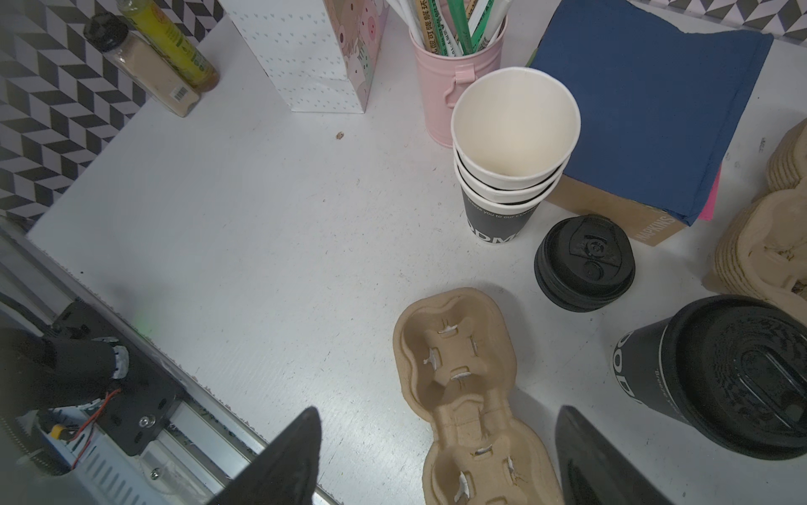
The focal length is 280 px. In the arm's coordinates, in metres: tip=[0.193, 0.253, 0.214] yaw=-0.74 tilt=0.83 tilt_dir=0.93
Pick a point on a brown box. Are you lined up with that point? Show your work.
Brown box: at (611, 205)
Spot straight below the gripper: (445, 393)
Error right in the image ≈ 0.168 m
Error up in the image ≈ 0.160 m
Image right, in the arm's axes = (cos(yaw), sin(yaw)) = (cos(-0.74), sin(-0.74)) = (0.738, -0.674)
Image up, in the arm's axes = (-sin(yaw), cos(yaw)) = (0.674, 0.738)
Move = error right × image right + error up × image up = 0.168 × (0.738, -0.674) + 0.160 × (0.674, 0.738) = (0.232, 0.005) m
New position = tip + move = (0.193, 0.253) + (0.232, 0.005) = (0.425, 0.258) m
Length of the move = √(0.232² + 0.005²) = 0.232 m
Lined up (within 0.02 m)? 0.232 ≥ 0.02, so no
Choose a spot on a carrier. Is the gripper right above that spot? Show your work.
Carrier: at (454, 380)
Spot straight below the gripper: (445, 393)
Error right in the image ≈ 0.009 m
Error up in the image ≈ 0.010 m
Image right, in the arm's axes = (cos(yaw), sin(yaw)) = (cos(-0.74), sin(-0.74)) = (0.738, -0.674)
Image up, in the arm's axes = (-sin(yaw), cos(yaw)) = (0.674, 0.738)
Move = error right × image right + error up × image up = 0.009 × (0.738, -0.674) + 0.010 × (0.674, 0.738) = (0.013, 0.001) m
New position = tip + move = (0.193, 0.253) + (0.013, 0.001) = (0.206, 0.254) m
Length of the move = √(0.013² + 0.001²) = 0.013 m
Lined up (within 0.02 m)? 0.013 < 0.02, so yes
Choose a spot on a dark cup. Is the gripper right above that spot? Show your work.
Dark cup: at (721, 375)
Spot straight below the gripper: (445, 393)
Error right in the image ≈ 0.161 m
Error up in the image ≈ 0.015 m
Image right, in the arm's axes = (cos(yaw), sin(yaw)) = (cos(-0.74), sin(-0.74)) = (0.738, -0.674)
Image up, in the arm's axes = (-sin(yaw), cos(yaw)) = (0.674, 0.738)
Move = error right × image right + error up × image up = 0.161 × (0.738, -0.674) + 0.015 × (0.674, 0.738) = (0.129, -0.097) m
New position = tip + move = (0.193, 0.253) + (0.129, -0.097) = (0.322, 0.156) m
Length of the move = √(0.129² + (-0.097)²) = 0.161 m
Lined up (within 0.02 m)? 0.161 ≥ 0.02, so no
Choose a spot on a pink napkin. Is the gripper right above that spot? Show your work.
Pink napkin: at (710, 200)
Spot straight below the gripper: (445, 393)
Error right in the image ≈ 0.255 m
Error up in the image ≈ 0.160 m
Image right, in the arm's axes = (cos(yaw), sin(yaw)) = (cos(-0.74), sin(-0.74)) = (0.738, -0.674)
Image up, in the arm's axes = (-sin(yaw), cos(yaw)) = (0.674, 0.738)
Move = error right × image right + error up × image up = 0.255 × (0.738, -0.674) + 0.160 × (0.674, 0.738) = (0.296, -0.054) m
New position = tip + move = (0.193, 0.253) + (0.296, -0.054) = (0.489, 0.199) m
Length of the move = √(0.296² + (-0.054)²) = 0.301 m
Lined up (within 0.02 m)? 0.301 ≥ 0.02, so no
